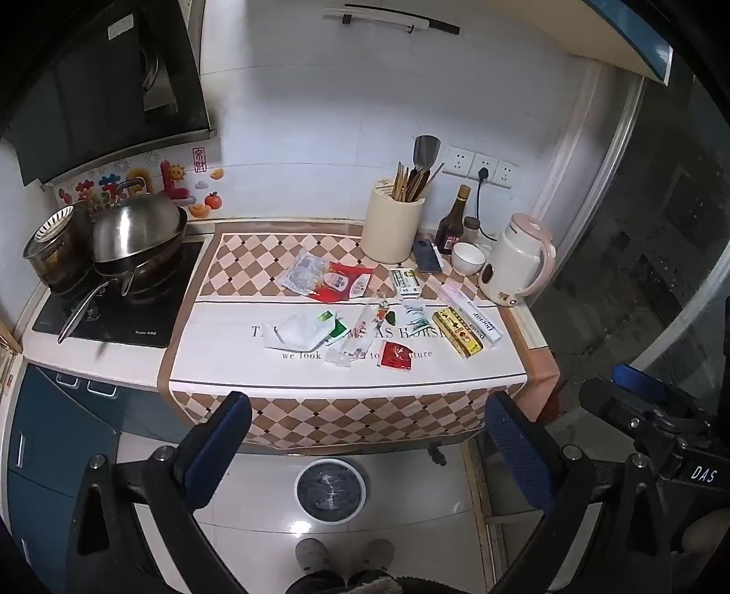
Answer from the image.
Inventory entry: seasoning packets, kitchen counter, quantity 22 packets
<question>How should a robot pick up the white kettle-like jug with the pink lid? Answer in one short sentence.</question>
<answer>Grip it firmly by its handle and keep it upright in case there is liquid inside.</answer>
<question>I want to know how far the utensil holder located at [393, 226] is from the dark bottle located at [452, 224].</question>
<answer>Approximately 222 mm.</answer>
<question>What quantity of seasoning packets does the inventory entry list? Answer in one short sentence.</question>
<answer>The entry lists 22 packets.</answer>
<question>How far does the camera sit from the kettle located at [516, 265]?</question>
<answer>Approximately 661 mm.</answer>
<question>Where along the depth axis is the white-rimmed bin located at [330, 490], counting from the camera?</question>
<answer>Approximately 970 mm.</answer>
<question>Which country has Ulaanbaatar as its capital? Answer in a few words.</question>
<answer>Mongolia</answer>
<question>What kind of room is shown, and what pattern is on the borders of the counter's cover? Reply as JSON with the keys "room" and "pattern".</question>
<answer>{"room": "kitchen", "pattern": "diamond checks"}</answer>
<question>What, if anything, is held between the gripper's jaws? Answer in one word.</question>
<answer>Nothing</answer>
<question>So how far away from us is the utensil holder located at [393, 226] in this picture?</question>
<answer>Approximately 725 mm.</answer>
